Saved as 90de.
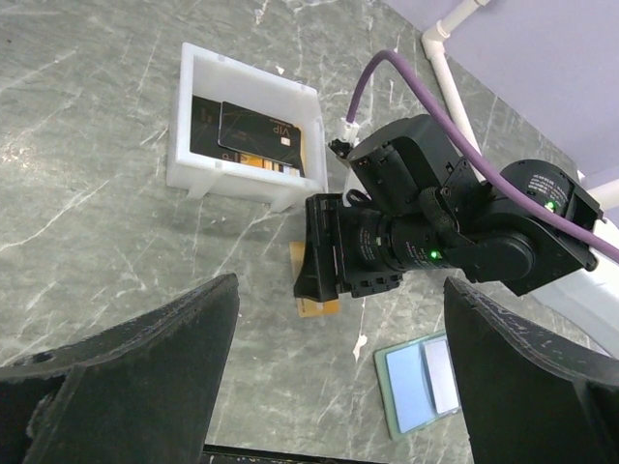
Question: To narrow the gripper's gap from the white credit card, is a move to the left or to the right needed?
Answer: Right

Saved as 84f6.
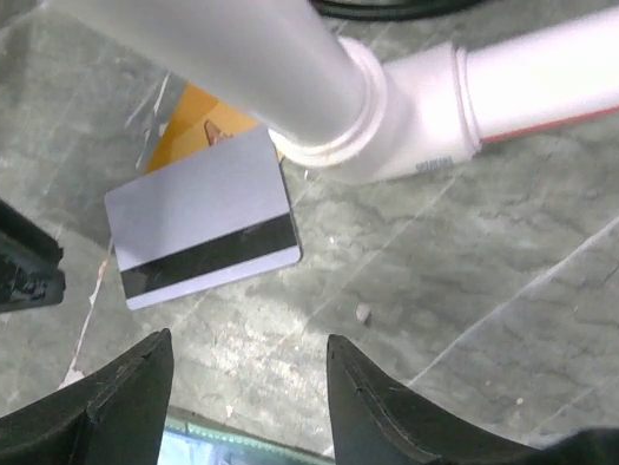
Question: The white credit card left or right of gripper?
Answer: Left

